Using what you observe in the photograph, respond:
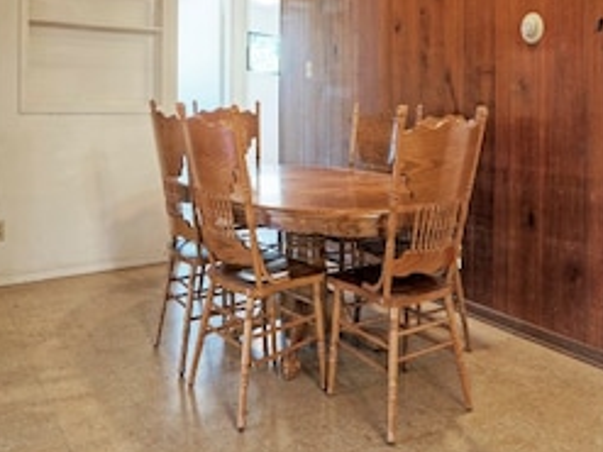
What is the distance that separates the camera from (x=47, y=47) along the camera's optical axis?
4253 mm

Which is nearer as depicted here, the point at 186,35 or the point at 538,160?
the point at 538,160

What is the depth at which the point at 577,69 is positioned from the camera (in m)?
2.83

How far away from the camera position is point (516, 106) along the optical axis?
3.16 metres

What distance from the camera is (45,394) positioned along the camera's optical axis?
267 centimetres

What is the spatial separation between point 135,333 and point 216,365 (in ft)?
1.87

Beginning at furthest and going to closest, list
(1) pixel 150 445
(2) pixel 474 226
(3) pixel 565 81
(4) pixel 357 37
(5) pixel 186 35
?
(5) pixel 186 35 > (4) pixel 357 37 > (2) pixel 474 226 > (3) pixel 565 81 > (1) pixel 150 445

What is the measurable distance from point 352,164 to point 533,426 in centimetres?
186

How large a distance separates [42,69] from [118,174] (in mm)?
789

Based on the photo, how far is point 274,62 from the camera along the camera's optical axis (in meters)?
6.45

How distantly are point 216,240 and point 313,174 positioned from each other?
2.84 feet

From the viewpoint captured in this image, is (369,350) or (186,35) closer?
(369,350)

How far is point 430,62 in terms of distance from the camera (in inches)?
142

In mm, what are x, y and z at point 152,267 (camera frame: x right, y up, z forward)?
(-941, -242, 4534)

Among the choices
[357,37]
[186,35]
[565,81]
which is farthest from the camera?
[186,35]

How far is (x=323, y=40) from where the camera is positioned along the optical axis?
446cm

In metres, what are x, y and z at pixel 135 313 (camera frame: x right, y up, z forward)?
(-0.83, -0.43, 3.62)

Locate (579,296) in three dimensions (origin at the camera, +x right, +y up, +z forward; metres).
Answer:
(1.21, -0.29, 2.95)

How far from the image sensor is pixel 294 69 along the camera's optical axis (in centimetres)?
478

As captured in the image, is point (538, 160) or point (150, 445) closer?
point (150, 445)

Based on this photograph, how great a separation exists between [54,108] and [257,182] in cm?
173

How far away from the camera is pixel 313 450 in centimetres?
224

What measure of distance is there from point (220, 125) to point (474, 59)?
1.59 meters
